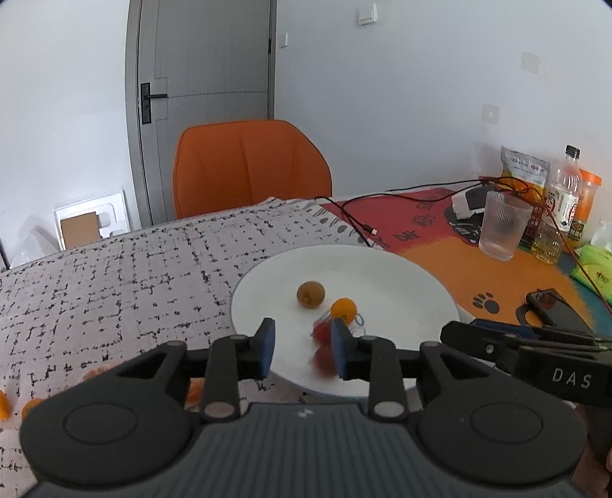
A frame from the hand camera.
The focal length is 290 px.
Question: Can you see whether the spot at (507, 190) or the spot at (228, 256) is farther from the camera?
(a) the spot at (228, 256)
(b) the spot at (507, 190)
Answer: (b)

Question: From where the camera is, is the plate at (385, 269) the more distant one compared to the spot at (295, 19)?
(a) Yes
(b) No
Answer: (b)

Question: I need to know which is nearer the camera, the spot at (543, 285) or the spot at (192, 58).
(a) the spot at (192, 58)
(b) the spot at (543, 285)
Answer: (b)

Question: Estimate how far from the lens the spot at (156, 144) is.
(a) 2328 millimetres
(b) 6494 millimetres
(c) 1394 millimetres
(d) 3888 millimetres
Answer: (c)

